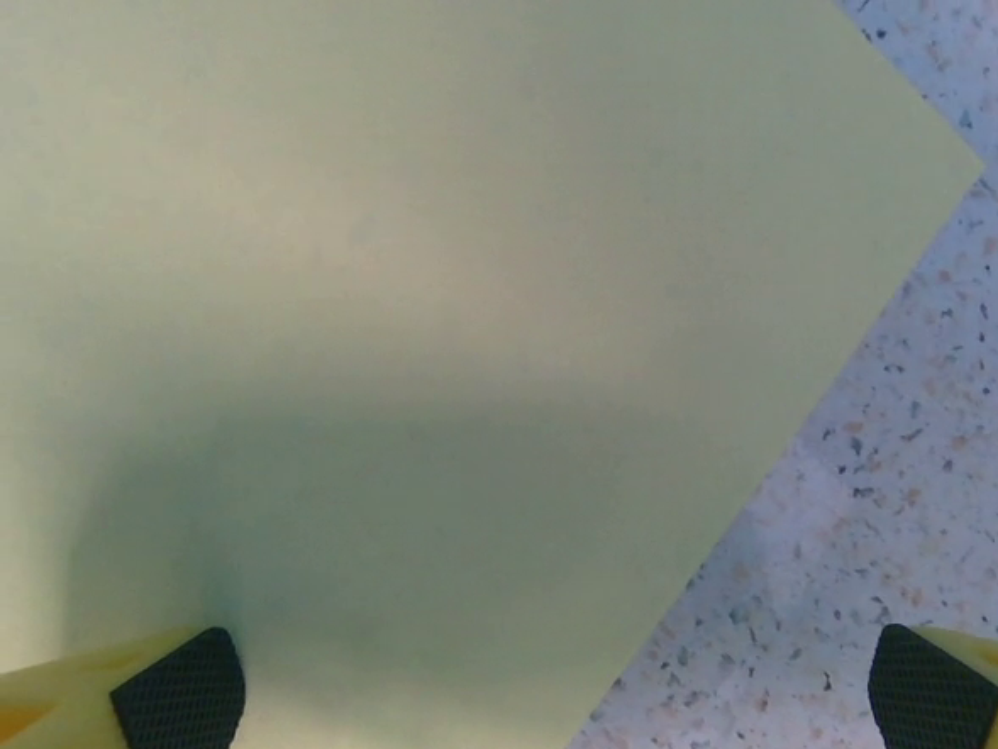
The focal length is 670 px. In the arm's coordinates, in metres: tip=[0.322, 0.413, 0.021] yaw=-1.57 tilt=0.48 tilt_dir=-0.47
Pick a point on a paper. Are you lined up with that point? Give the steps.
Paper: pixel (424, 314)
Where the gripper would land: (539, 634)
Gap right in the picture ≈ -0.017 m
Gap up in the picture ≈ 0.049 m
Picture right, in the arm's axes = (cos(yaw), sin(yaw)) = (cos(-1.57), sin(-1.57)) = (0.001, -1.000)
Picture up, in the arm's axes = (-sin(yaw), cos(yaw)) = (1.000, 0.001)
Move = gap right × picture right + gap up × picture up = -0.017 × (0.001, -1.000) + 0.049 × (1.000, 0.001) = (0.049, 0.017) m
Target = tip + move = (0.322, 0.413) + (0.049, 0.017) = (0.371, 0.430) m
Length of the move = √(0.049² + 0.017²) = 0.052 m
Lined up (within 0.02 m)? 0.052 ≥ 0.02, so no
